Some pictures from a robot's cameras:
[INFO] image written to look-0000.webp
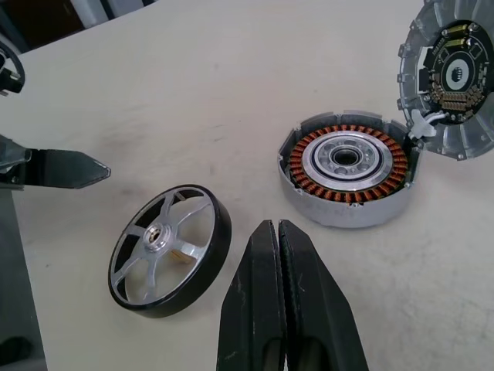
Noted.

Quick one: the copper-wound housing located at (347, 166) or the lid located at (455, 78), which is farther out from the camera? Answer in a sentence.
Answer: That would be the copper-wound housing.
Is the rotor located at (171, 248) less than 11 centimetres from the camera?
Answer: No
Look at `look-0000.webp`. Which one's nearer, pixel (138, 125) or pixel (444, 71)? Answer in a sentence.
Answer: The closer one is pixel (444, 71).
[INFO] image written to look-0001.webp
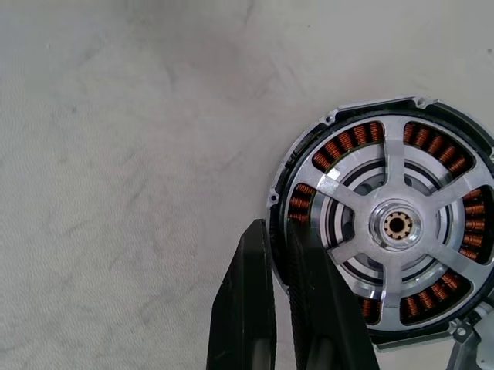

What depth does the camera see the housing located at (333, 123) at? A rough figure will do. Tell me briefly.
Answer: Roughly 10 centimetres from the viewpoint.
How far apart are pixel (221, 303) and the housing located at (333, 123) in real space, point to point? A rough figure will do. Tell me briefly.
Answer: Estimated: 7 centimetres.
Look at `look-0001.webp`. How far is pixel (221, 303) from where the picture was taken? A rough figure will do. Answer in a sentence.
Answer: Pixel (221, 303) sits about 7 centimetres away.
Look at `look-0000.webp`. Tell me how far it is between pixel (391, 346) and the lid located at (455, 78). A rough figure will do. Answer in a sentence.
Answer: They're about 14 centimetres apart.
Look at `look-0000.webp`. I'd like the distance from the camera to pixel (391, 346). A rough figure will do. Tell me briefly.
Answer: About 15 centimetres from the camera.
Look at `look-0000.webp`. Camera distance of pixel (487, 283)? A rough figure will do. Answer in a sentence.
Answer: Its depth is about 16 centimetres.
